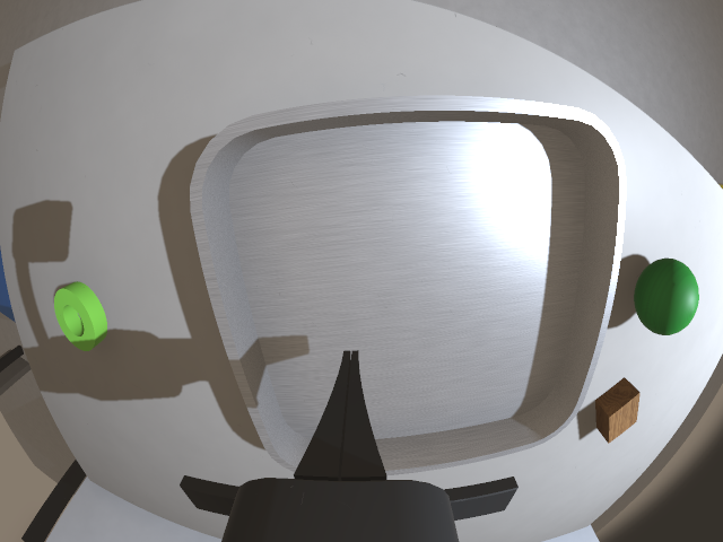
Q1. What distance is the block seen at (617, 409) from the camera at? Tell me briefly.
A1. 214 millimeters from the camera.

Q2. Give the depth of the ball seen at (665, 296) relative to the camera. Answer in a sentence.
A2. That's 152 millimeters.

Q3. What's the 3D distance the tray seen at (414, 268) to the spot at pixel (644, 202)? Tell me briefly.
A3. About 217 millimeters apart.

Q4. what is distance of the spot at pixel (111, 47) to the camera
Answer in a sentence.
A4. The camera is 135 millimeters from the spot at pixel (111, 47).

Q5. The tray seen at (414, 268) — depth? Tell me briefly.
A5. 191 millimeters, roughly.

Q6. Judge whether the spot at pixel (234, 294) lies more than 80 millimeters away from the camera. Write 1 for yes and 0 for no.
A6. 1

Q7. From the camera, how far is the spot at pixel (323, 390)? Tell me briefly.
A7. Maybe 222 millimeters.

